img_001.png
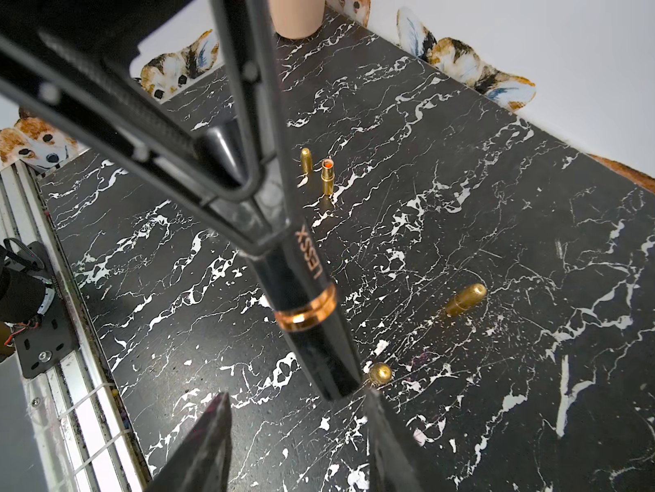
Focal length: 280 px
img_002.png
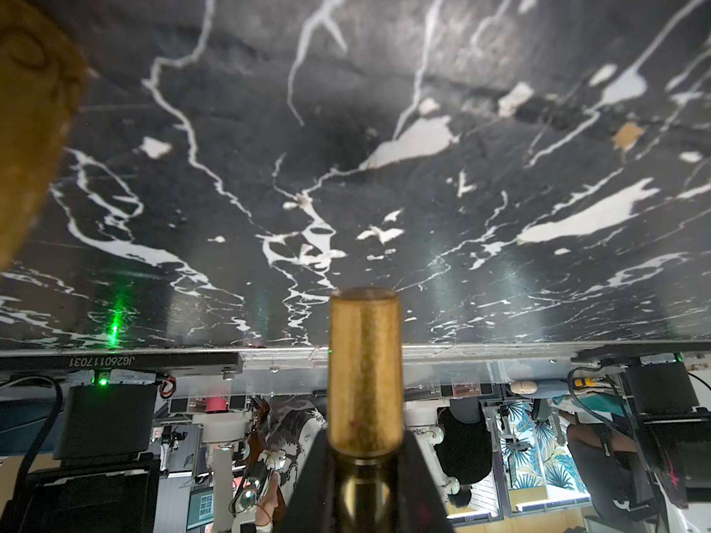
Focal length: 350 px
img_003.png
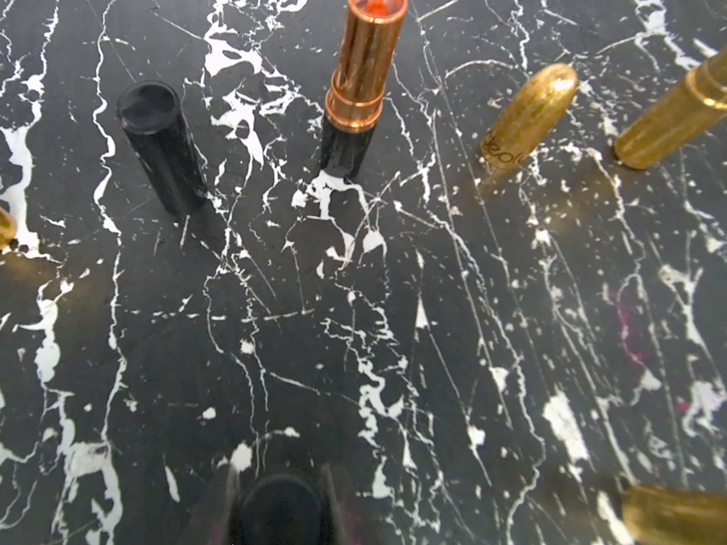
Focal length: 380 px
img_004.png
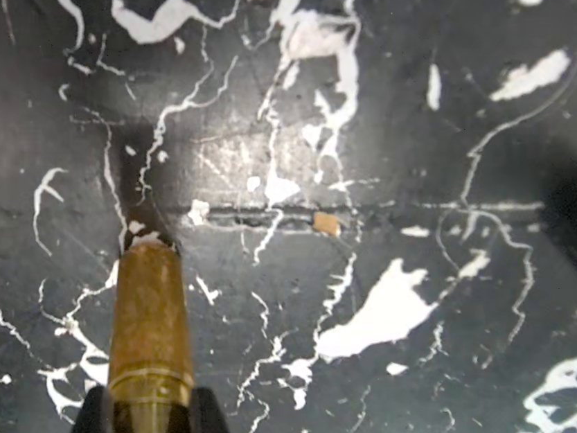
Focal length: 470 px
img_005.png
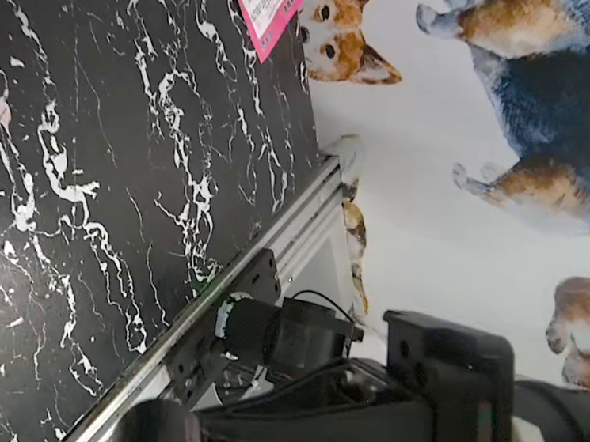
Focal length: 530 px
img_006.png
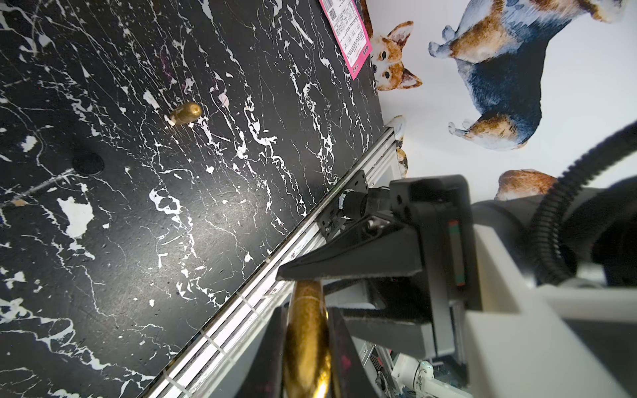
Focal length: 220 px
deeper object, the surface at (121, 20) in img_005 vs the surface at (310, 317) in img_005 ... The surface at (310, 317) in img_005
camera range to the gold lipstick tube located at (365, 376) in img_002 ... 0.08 m
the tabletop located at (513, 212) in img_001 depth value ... 0.41 m
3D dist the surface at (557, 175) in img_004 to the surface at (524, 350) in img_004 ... 0.07 m
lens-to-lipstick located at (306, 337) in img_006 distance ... 0.08 m
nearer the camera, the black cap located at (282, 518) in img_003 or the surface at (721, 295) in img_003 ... The black cap located at (282, 518) in img_003
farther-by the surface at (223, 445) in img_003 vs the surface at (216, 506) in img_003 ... 0.05 m
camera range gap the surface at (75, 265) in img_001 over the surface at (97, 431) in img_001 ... 0.09 m
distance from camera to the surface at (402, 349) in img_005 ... 0.22 m
